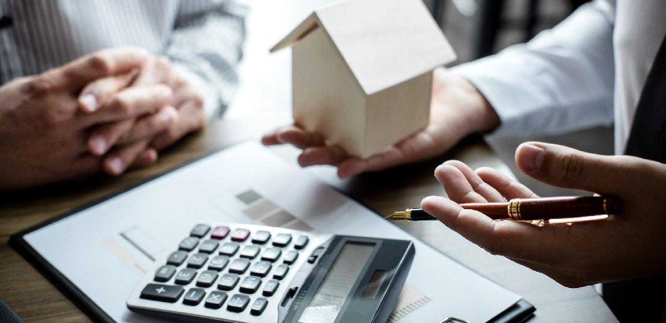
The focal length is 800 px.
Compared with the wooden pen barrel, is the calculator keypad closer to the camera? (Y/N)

N

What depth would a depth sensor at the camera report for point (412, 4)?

roughly 617mm

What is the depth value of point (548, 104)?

roughly 734mm

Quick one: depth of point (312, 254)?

roughly 515mm

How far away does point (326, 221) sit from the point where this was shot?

roughly 574mm

